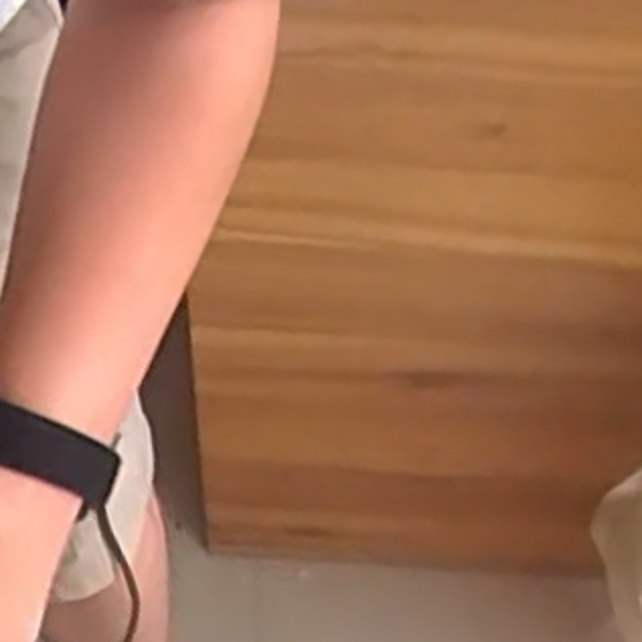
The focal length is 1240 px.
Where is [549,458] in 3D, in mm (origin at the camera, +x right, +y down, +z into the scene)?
(201, 121, 1080)

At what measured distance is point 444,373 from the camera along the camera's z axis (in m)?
1.01

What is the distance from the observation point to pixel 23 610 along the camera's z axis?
431mm

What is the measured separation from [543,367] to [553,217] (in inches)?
6.87

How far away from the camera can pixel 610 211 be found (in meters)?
0.86

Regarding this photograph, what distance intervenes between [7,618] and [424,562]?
86.5cm

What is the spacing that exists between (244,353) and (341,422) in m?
0.13

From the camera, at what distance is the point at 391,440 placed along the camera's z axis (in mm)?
1102

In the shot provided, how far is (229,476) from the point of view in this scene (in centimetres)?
117.1

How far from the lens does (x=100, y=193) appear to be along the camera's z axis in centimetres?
42.6

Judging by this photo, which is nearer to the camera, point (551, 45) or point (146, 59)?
point (146, 59)

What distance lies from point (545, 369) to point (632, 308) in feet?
0.31

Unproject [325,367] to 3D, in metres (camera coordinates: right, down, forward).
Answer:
(0.004, 0.039, 1.026)

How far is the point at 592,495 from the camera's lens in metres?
1.10

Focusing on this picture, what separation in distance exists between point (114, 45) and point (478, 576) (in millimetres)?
916

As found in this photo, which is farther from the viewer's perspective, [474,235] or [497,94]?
[474,235]

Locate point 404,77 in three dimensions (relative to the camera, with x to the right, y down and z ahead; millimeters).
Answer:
(52, -152, 779)

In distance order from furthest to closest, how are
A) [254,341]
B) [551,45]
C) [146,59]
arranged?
[254,341]
[551,45]
[146,59]

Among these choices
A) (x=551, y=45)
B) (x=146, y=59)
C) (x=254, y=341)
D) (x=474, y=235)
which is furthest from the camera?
(x=254, y=341)

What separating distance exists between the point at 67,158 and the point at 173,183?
3.9 centimetres

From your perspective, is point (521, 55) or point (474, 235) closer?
point (521, 55)

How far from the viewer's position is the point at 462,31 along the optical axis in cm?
75.0

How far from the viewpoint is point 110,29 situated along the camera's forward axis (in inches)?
17.16
